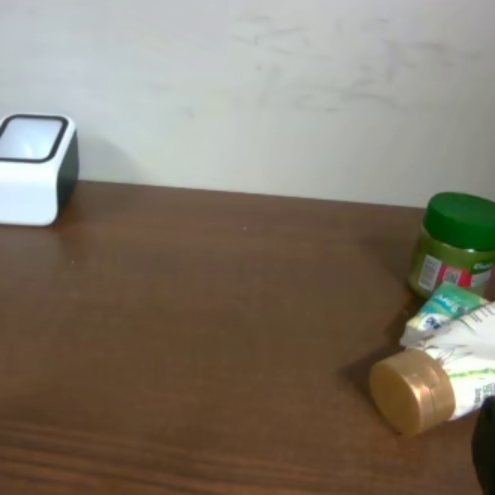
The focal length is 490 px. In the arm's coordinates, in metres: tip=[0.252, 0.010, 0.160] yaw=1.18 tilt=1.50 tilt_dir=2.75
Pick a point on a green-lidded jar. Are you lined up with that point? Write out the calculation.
Green-lidded jar: pixel (461, 242)
Spot straight below the gripper: below the picture
Gap right in the picture ~ 0.198 m
Gap up in the picture ~ 0.285 m
Picture right, in the arm's axes = (cos(yaw), sin(yaw)) = (cos(1.18), sin(1.18)) = (0.381, 0.925)
Picture up, in the arm's axes = (-sin(yaw), cos(yaw)) = (-0.925, 0.381)
Move = gap right * picture right + gap up * picture up = 0.198 * (0.381, 0.925) + 0.285 * (-0.925, 0.381) = (-0.188, 0.292) m
Goal = tip + move = (0.252, 0.010) + (-0.188, 0.292) = (0.064, 0.302) m
Length of the move = sqrt((-0.188)**2 + 0.292**2) = 0.347 m
Lined up (within 0.02 m)? 0.347 >= 0.02, so no
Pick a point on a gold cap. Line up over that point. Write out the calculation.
Gold cap: pixel (413, 392)
Spot straight below the gripper: below the picture
Gap right in the picture ~ 0.117 m
Gap up in the picture ~ 0.142 m
Picture right, in the arm's axes = (cos(yaw), sin(yaw)) = (cos(1.18), sin(1.18)) = (0.381, 0.925)
Picture up, in the arm's axes = (-sin(yaw), cos(yaw)) = (-0.925, 0.381)
Move = gap right * picture right + gap up * picture up = 0.117 * (0.381, 0.925) + 0.142 * (-0.925, 0.381) = (-0.087, 0.162) m
Goal = tip + move = (0.252, 0.010) + (-0.087, 0.162) = (0.165, 0.172) m
Length of the move = sqrt((-0.087)**2 + 0.162**2) = 0.184 m
Lined up before the move (within 0.02 m)? 0.184 >= 0.02, so no
